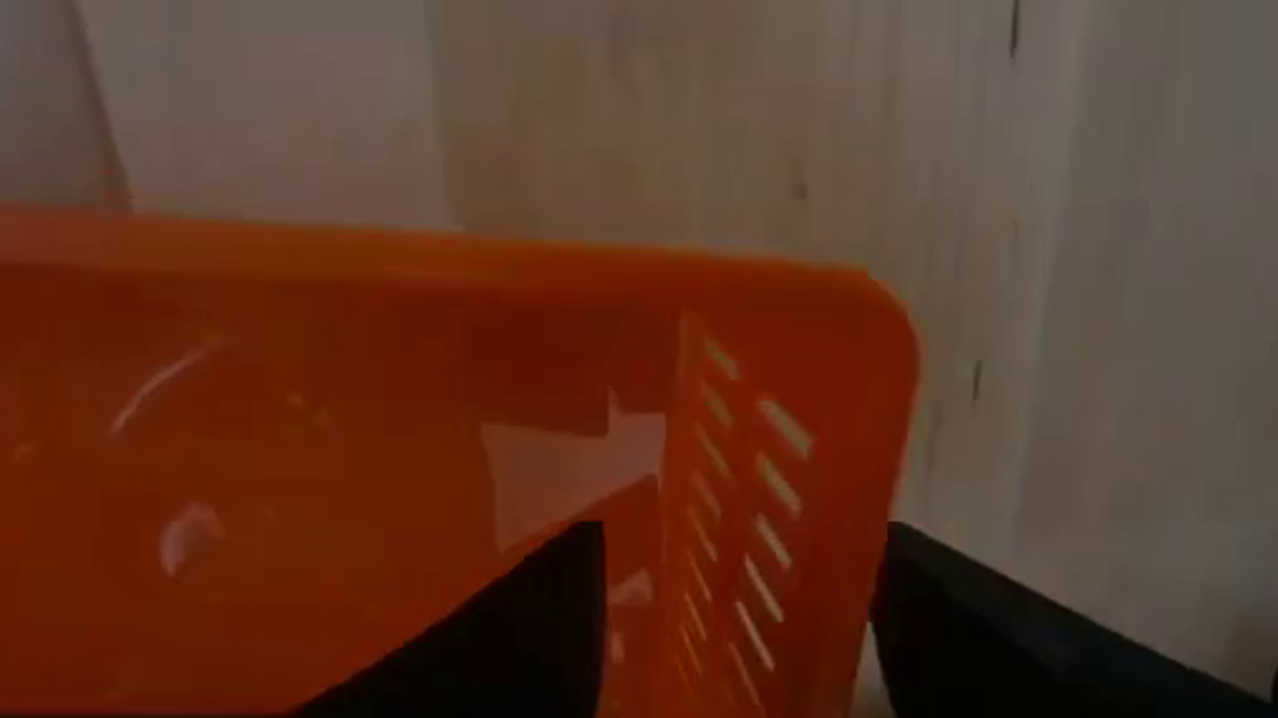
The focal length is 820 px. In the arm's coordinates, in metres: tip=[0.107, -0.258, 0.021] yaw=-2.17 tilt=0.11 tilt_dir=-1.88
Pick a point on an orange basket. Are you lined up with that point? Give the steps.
Orange basket: at (238, 434)
Spot straight below the gripper: (705, 457)
Offset right in the picture: about -0.078 m
Offset up in the picture: about 0.008 m
Picture right, in the arm's axes = (cos(yaw), sin(yaw)) = (cos(-2.17), sin(-2.17)) = (-0.564, -0.826)
Picture up, in the arm's axes = (-sin(yaw), cos(yaw)) = (0.826, -0.564)
Move = offset right * picture right + offset up * picture up = -0.078 * (-0.564, -0.826) + 0.008 * (0.826, -0.564) = (0.051, 0.060) m
Goal = tip + move = (0.107, -0.258) + (0.051, 0.060) = (0.158, -0.198) m
Distance to move = sqrt(0.051^2 + 0.060^2) = 0.079 m
Lined up (within 0.02 m)? 0.079 >= 0.02, so no
